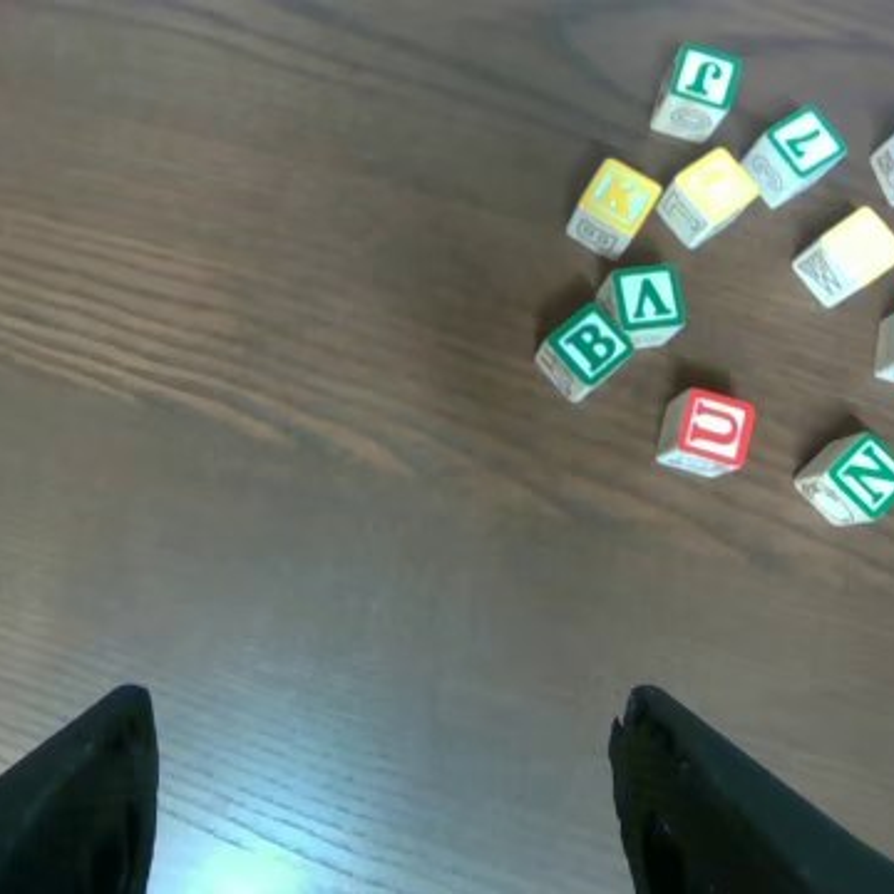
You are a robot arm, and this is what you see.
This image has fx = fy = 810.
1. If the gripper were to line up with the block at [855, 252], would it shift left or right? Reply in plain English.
Relative to the end effector, the block at [855, 252] falls on the right.
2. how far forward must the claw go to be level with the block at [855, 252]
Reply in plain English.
Measured along the approach axis, the fingertips are short of the block at [855, 252] by 30.4 centimetres.
